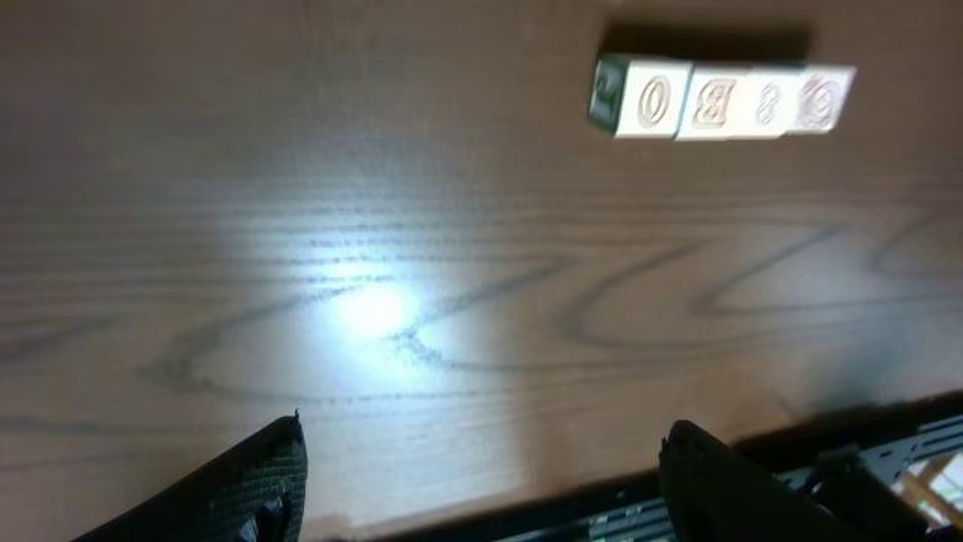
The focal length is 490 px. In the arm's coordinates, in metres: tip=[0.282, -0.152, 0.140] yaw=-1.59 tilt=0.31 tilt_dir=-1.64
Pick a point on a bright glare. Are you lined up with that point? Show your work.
Bright glare: at (379, 307)
Where the gripper would land: (382, 200)
Error right in the picture ≈ -0.006 m
Error up in the picture ≈ -0.057 m
Picture right, in the arm's axes = (cos(yaw), sin(yaw)) = (cos(-1.59), sin(-1.59)) = (-0.019, -1.000)
Picture up, in the arm's axes = (-sin(yaw), cos(yaw)) = (1.000, -0.019)
Move = error right × picture right + error up × picture up = -0.006 × (-0.019, -1.000) + (-0.057) × (1.000, -0.019) = (-0.057, 0.007) m
Goal = tip + move = (0.282, -0.152) + (-0.057, 0.007) = (0.225, -0.145) m
Distance to move = √((-0.057)² + 0.007²) = 0.057 m
Lined up (within 0.02 m)? 0.057 ≥ 0.02, so no
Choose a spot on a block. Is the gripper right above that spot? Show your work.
Block: at (637, 103)
Where the gripper would land: (382, 200)
Error right in the picture ≈ 0.104 m
Error up in the picture ≈ 0.045 m
Picture right, in the arm's axes = (cos(yaw), sin(yaw)) = (cos(-1.59), sin(-1.59)) = (-0.019, -1.000)
Picture up, in the arm's axes = (-sin(yaw), cos(yaw)) = (1.000, -0.019)
Move = error right × picture right + error up × picture up = 0.104 × (-0.019, -1.000) + 0.045 × (1.000, -0.019) = (0.043, -0.105) m
Goal = tip + move = (0.282, -0.152) + (0.043, -0.105) = (0.325, -0.257) m
Distance to move = √(0.043² + (-0.105)²) = 0.113 m
Lined up (within 0.02 m)? 0.113 ≥ 0.02, so no
